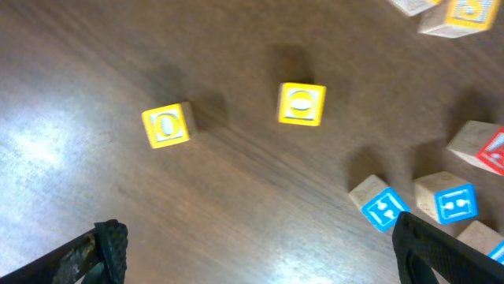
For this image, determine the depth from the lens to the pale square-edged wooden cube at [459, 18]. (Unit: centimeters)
18

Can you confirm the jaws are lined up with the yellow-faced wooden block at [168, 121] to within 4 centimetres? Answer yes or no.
no

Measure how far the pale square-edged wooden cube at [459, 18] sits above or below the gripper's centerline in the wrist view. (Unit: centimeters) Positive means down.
-7

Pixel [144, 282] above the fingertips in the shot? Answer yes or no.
no

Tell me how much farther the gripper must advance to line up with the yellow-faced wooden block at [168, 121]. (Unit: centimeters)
11

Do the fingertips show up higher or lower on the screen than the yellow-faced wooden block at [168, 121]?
lower

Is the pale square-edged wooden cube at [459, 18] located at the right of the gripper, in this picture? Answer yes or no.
yes

